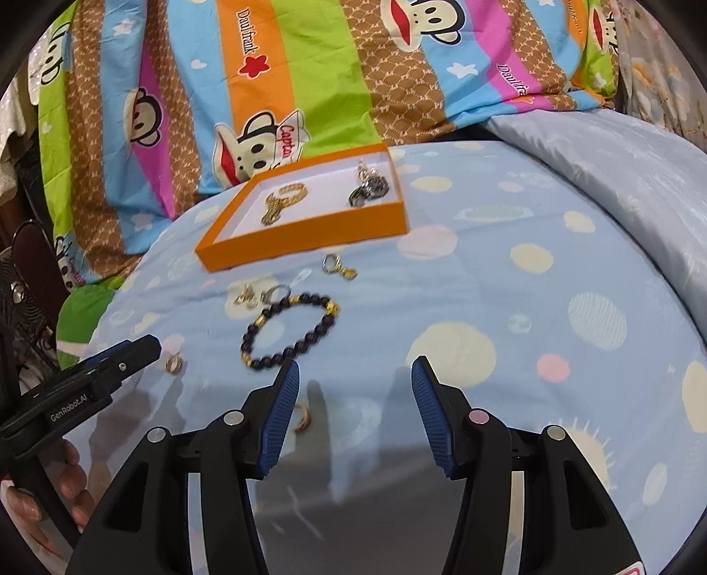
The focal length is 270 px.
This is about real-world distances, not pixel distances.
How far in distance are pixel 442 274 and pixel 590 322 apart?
0.359 feet

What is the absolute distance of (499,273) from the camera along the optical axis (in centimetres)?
17.1

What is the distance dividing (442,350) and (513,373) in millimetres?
42

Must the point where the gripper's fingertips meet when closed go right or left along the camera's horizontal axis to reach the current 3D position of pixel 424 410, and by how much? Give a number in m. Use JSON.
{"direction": "right", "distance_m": 0.026}

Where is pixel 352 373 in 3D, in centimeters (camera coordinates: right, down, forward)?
(-0.2, 4.2, 14.7)

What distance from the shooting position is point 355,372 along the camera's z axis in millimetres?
147

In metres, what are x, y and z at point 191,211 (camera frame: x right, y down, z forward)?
(-0.329, -0.172, 0.457)

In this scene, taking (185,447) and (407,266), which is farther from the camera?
(407,266)

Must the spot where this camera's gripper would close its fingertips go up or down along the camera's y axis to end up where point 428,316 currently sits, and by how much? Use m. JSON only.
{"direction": "up", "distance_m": 0.025}

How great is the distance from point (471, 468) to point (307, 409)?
3.81 inches

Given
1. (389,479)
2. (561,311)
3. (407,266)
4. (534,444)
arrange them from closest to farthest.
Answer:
(534,444)
(389,479)
(561,311)
(407,266)

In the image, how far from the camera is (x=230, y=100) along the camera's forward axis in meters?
0.41

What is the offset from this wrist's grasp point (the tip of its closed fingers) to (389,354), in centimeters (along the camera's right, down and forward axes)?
(1.8, -0.5, 2.1)

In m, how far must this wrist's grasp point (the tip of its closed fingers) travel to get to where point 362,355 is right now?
0.03

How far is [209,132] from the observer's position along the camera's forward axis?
0.45 meters

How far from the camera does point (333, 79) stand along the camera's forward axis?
0.41 metres

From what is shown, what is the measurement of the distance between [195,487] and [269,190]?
0.39m

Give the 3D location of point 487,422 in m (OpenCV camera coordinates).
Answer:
(0.040, 0.038, 0.071)

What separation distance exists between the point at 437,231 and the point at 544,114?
17.34 inches

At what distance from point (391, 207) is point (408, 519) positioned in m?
0.21

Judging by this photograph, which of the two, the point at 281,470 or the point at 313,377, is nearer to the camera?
the point at 281,470

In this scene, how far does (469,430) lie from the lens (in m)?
0.07

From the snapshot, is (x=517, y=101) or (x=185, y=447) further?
(x=517, y=101)

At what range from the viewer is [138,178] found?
472mm

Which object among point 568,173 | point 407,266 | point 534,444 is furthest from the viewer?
point 568,173

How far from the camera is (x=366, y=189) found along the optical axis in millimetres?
278

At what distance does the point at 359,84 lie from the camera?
416mm
